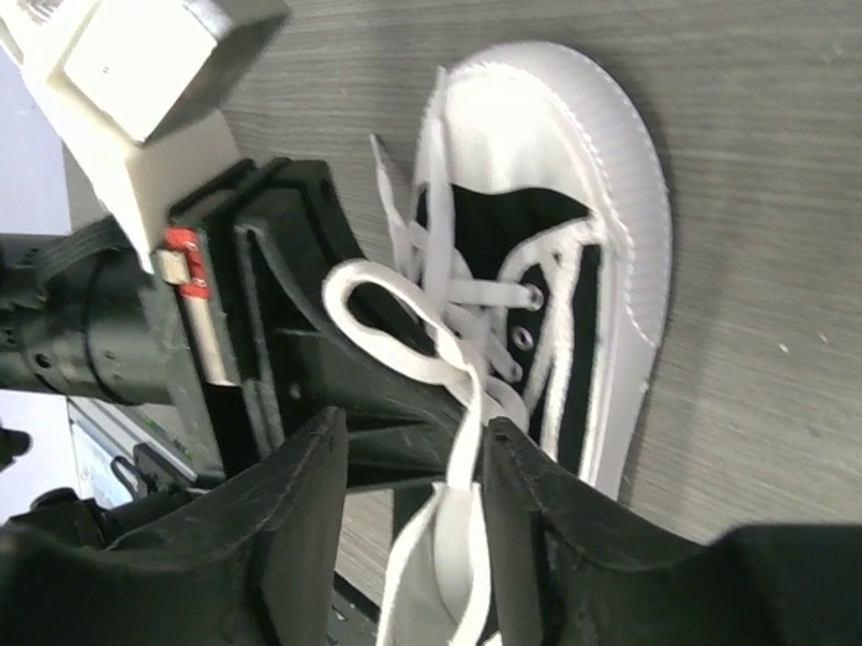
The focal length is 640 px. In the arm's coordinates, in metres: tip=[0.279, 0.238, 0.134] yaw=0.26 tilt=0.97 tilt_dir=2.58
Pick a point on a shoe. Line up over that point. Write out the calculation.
Shoe: at (532, 249)
Where the gripper would land: (596, 364)
Offset right in the picture ≈ -0.021 m
Offset up in the picture ≈ 0.037 m
Picture right, in the arm's axes = (cos(yaw), sin(yaw)) = (cos(0.26), sin(0.26)) = (0.966, 0.257)
Picture up, in the arm's axes = (-sin(yaw), cos(yaw)) = (-0.257, 0.966)
Move = offset right × picture right + offset up × picture up = -0.021 × (0.966, 0.257) + 0.037 × (-0.257, 0.966) = (-0.030, 0.030) m
New position = tip + move = (0.279, 0.238) + (-0.030, 0.030) = (0.249, 0.268) m
Length of the move = √((-0.030)² + 0.030²) = 0.042 m
Already lined up (within 0.02 m)? 0.042 ≥ 0.02, so no
